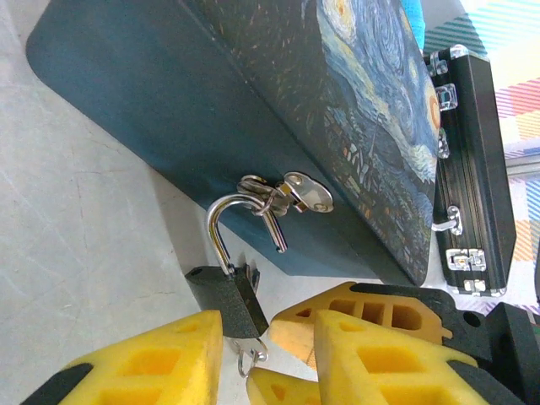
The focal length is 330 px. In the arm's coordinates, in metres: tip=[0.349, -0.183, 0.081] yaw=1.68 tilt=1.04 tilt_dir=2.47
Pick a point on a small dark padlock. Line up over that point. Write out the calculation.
Small dark padlock: pixel (225, 287)
Where the gripper would land: (149, 313)
Offset right in the image ≈ 0.016 m
Offset up in the image ≈ 0.010 m
Image right, in the arm's axes = (cos(yaw), sin(yaw)) = (cos(1.68), sin(1.68)) = (-0.109, 0.994)
Image up, in the arm's axes = (-sin(yaw), cos(yaw)) = (-0.994, -0.109)
Move = offset right × image right + offset up × image up = 0.016 × (-0.109, 0.994) + 0.010 × (-0.994, -0.109) = (-0.012, 0.015) m
Target = tip + move = (0.349, -0.183) + (-0.012, 0.015) = (0.337, -0.168) m
Length of the move = √((-0.012)² + 0.015²) = 0.019 m
Lined up before the move (within 0.02 m)? 0.019 < 0.02, so yes
